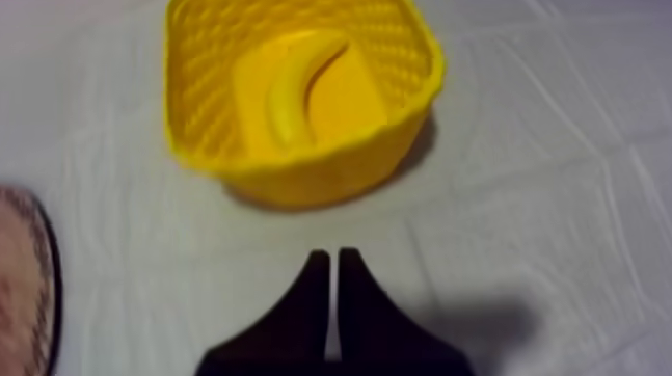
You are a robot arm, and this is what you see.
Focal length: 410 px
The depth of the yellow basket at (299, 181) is 24.3 centimeters.
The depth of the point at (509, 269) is 28.0 centimeters.
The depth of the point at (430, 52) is 24.3 centimeters.
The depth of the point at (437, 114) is 34.3 centimeters.
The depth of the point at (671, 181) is 29.4 centimeters.
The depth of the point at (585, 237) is 28.3 centimeters.
